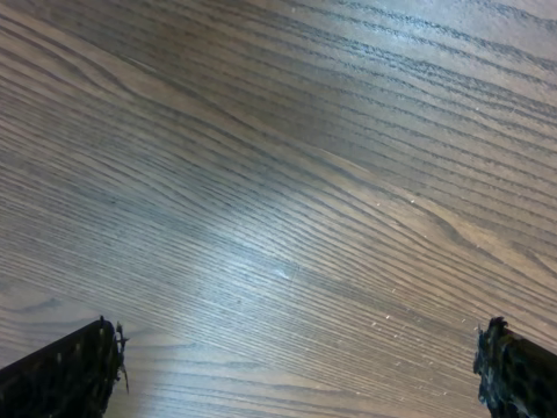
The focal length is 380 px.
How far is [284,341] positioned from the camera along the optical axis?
0.866ft

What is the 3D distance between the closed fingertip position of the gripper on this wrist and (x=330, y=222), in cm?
12.8

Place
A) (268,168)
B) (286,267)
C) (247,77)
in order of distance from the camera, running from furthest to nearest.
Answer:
1. (286,267)
2. (268,168)
3. (247,77)

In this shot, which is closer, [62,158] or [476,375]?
[62,158]

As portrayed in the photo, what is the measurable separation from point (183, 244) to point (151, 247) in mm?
20

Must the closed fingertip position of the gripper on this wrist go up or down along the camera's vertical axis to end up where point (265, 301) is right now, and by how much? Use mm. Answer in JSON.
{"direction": "down", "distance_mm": 26}

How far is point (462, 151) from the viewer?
0.639ft

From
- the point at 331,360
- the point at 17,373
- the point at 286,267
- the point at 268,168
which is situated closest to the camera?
the point at 17,373

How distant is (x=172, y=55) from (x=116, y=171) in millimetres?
70

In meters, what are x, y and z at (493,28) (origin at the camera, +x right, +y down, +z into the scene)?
(0.100, -0.084, 0.167)

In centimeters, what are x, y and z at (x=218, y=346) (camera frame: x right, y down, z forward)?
(-4.2, 9.7, 26.8)

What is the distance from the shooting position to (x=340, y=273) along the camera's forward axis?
23.5cm

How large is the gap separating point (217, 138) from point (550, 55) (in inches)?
6.62

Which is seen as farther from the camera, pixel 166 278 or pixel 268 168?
pixel 166 278

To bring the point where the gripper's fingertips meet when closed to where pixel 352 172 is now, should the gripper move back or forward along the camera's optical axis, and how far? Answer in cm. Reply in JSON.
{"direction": "forward", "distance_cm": 10.8}

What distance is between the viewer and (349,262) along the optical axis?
23.1 cm

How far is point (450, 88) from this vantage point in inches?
7.10

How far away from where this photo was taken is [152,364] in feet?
0.912

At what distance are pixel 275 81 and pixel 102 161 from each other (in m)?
0.101

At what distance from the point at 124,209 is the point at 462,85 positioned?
0.192 metres

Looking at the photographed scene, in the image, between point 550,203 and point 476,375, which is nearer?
point 550,203

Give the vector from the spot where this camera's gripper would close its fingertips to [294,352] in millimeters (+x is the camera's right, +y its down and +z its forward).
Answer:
(6, 69, 174)

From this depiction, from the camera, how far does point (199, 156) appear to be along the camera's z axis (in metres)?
0.202

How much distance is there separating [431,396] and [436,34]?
0.262 m

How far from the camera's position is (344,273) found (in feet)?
0.770

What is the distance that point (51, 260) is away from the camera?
9.35 inches

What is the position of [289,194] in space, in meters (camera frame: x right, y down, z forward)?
(0.006, -0.008, 0.211)
